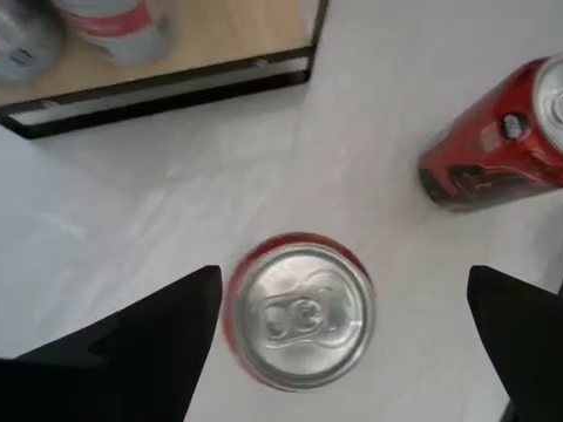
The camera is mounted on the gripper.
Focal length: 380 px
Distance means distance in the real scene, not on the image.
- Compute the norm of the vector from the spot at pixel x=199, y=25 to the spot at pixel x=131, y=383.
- Estimated: 22.5 cm.
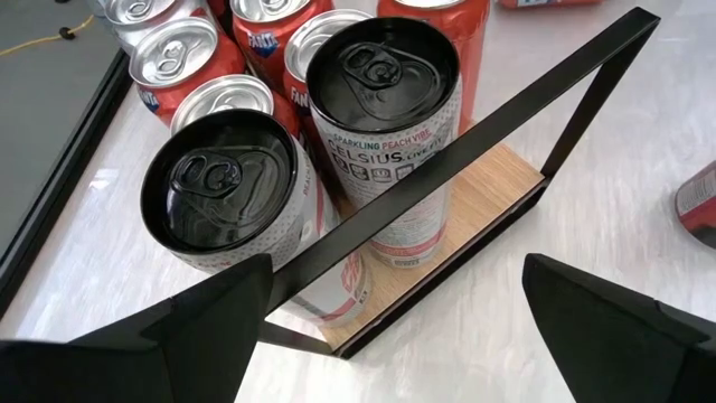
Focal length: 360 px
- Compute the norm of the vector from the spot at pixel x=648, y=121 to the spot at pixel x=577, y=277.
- Estimated: 32.2 cm.
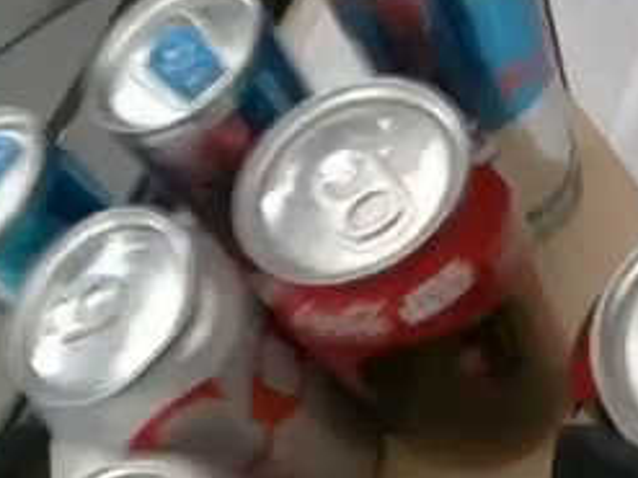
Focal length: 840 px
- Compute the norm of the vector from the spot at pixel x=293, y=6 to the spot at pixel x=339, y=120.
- Estimated: 29.7 cm.
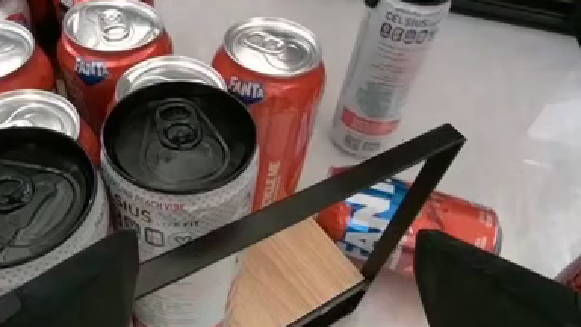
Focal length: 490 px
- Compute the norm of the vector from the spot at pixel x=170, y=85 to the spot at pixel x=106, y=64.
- Estimated: 8.5 cm.
